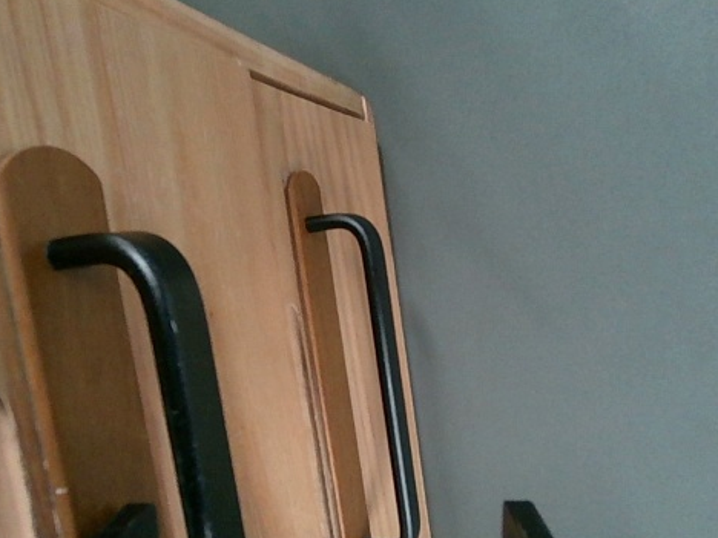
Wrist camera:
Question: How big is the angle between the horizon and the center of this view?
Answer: 68°

